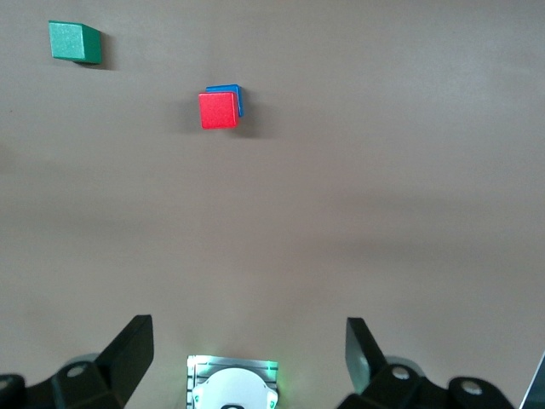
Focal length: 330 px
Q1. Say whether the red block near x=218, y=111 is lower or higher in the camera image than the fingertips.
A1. Higher.

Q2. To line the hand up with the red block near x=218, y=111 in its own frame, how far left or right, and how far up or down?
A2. 2.6 in left, 6.2 in up.

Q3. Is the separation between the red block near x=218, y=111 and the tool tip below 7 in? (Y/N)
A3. N.

